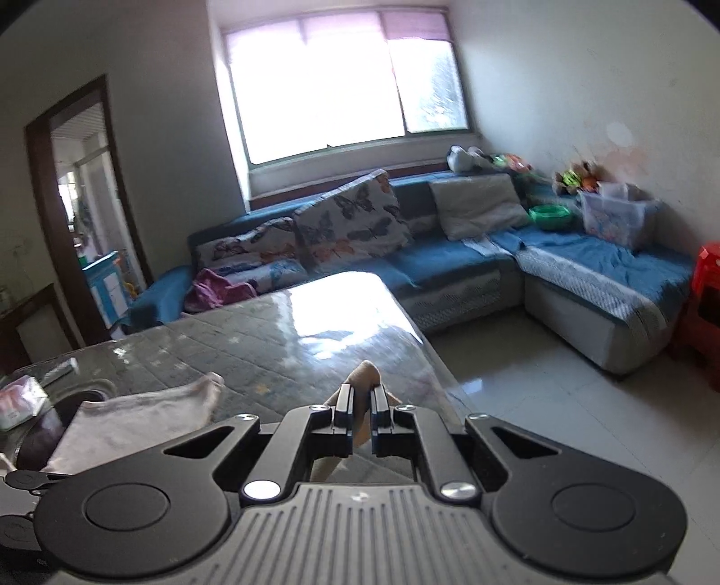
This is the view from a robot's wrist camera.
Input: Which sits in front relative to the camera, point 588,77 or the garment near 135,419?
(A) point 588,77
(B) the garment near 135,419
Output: (B)
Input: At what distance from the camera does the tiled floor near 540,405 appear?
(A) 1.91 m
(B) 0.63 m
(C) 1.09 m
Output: (C)
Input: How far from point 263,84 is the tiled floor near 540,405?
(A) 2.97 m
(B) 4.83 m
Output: (A)
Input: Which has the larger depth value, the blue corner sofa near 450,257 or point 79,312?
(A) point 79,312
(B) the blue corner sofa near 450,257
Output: (A)
